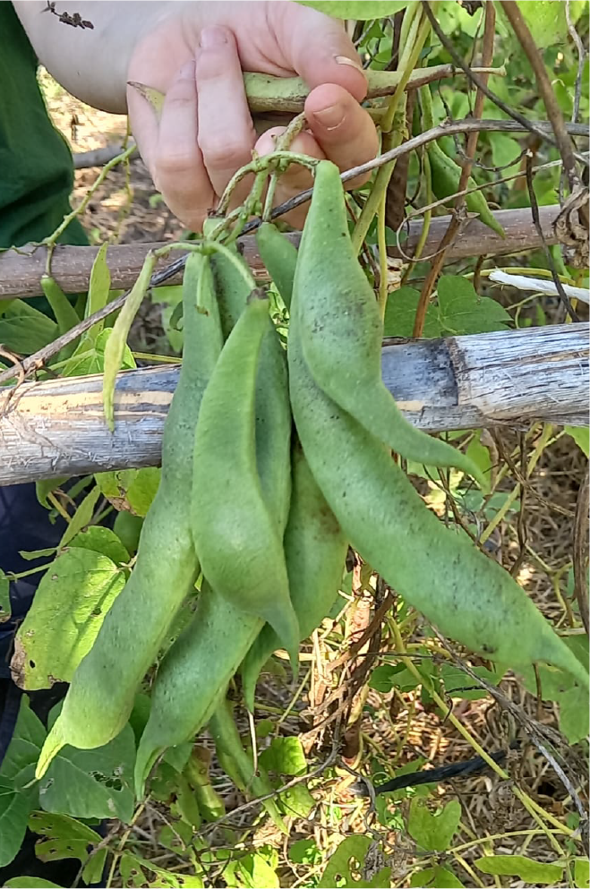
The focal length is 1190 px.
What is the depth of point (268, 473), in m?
0.34
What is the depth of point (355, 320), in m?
0.33
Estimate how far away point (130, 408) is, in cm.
39.6
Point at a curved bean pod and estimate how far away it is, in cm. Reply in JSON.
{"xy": [155, 554], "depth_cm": 35.5}
